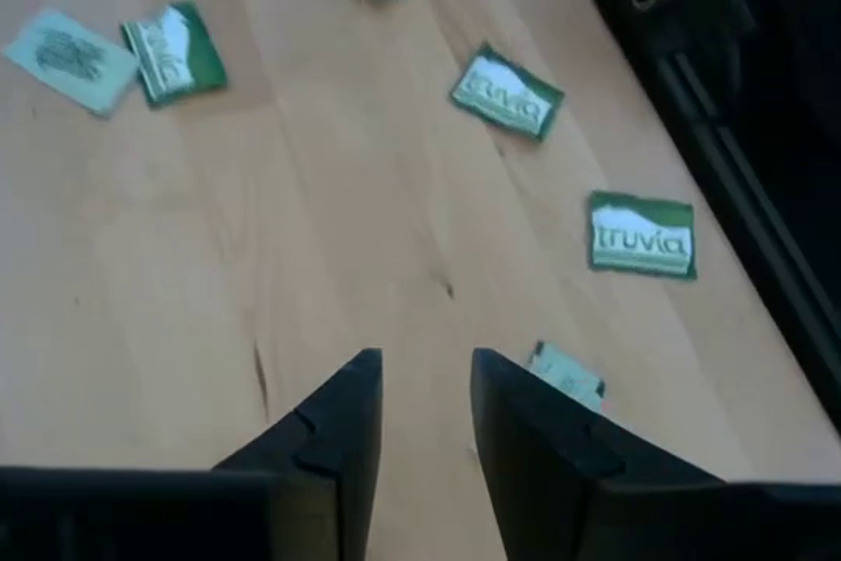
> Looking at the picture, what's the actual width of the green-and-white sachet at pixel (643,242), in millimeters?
roughly 52 millimetres
